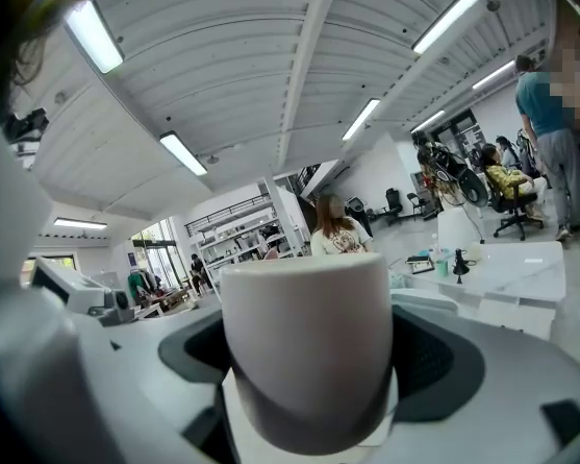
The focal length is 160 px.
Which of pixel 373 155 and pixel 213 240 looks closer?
pixel 213 240

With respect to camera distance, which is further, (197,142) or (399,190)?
(399,190)

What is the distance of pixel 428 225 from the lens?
9.343 feet

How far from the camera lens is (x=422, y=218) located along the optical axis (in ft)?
11.58

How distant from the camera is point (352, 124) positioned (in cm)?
252.4

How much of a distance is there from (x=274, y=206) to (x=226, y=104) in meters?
2.52

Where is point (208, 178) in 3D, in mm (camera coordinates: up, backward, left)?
(1257, -3523, 1970)

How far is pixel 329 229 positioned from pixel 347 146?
4070mm

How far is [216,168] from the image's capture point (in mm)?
3223

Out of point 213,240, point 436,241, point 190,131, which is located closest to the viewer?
point 436,241

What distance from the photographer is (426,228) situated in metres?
2.79

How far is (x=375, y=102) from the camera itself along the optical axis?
1.91 meters

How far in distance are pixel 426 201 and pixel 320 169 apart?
3476 mm

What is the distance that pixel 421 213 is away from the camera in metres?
3.58

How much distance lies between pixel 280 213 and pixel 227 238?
4.609 ft

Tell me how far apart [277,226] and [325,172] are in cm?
257.4

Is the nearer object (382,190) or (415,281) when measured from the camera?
(415,281)

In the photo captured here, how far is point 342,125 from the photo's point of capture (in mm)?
3131

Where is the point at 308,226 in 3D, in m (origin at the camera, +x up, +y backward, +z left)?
(0.198, -5.927, -0.710)

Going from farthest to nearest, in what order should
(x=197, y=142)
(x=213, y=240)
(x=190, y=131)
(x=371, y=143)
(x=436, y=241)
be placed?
(x=371, y=143)
(x=213, y=240)
(x=197, y=142)
(x=190, y=131)
(x=436, y=241)

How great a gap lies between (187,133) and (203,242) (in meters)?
2.55

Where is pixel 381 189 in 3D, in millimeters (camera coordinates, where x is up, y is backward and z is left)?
(1465, -4687, -3087)

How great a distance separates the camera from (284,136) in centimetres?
278.0
